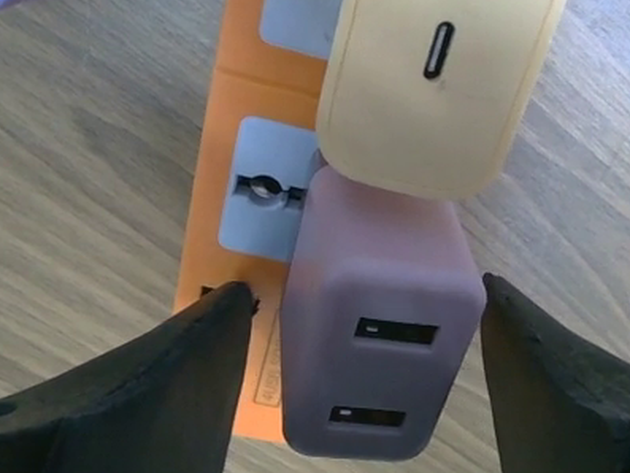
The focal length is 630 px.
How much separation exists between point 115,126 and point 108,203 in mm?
24

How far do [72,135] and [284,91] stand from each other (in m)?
0.072

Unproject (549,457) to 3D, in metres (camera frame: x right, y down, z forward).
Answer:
(0.031, 0.029, 0.080)

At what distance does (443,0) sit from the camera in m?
0.079

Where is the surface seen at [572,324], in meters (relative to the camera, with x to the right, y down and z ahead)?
(0.083, 0.029, 0.196)

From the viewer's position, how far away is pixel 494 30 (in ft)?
0.261

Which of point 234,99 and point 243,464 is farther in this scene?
point 243,464

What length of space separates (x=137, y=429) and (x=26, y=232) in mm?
122

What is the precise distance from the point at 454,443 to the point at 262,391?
0.313 feet

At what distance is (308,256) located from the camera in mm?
109

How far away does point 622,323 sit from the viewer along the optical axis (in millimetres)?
194

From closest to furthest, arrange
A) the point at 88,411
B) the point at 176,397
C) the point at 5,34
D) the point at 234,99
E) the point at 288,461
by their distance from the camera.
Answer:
the point at 88,411 < the point at 176,397 < the point at 234,99 < the point at 5,34 < the point at 288,461

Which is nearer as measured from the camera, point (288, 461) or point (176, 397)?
point (176, 397)

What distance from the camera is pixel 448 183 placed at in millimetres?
92

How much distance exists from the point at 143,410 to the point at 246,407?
0.085 metres

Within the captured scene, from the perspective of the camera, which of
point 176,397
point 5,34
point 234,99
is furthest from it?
point 5,34

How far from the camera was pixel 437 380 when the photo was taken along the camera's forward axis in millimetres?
105

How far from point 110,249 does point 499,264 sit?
0.114 meters

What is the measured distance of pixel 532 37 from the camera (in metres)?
0.079

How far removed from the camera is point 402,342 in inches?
4.01

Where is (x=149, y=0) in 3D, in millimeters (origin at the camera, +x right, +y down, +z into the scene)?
(-39, -56, 151)

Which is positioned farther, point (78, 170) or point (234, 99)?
point (78, 170)

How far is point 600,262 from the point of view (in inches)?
7.19
